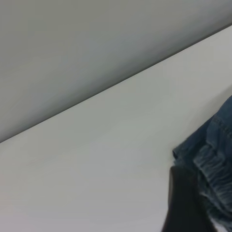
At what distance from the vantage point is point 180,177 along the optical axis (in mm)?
112

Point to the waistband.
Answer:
(217, 174)

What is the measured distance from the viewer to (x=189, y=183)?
0.107m

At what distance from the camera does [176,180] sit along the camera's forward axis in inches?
4.34

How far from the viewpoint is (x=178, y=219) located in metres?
0.086
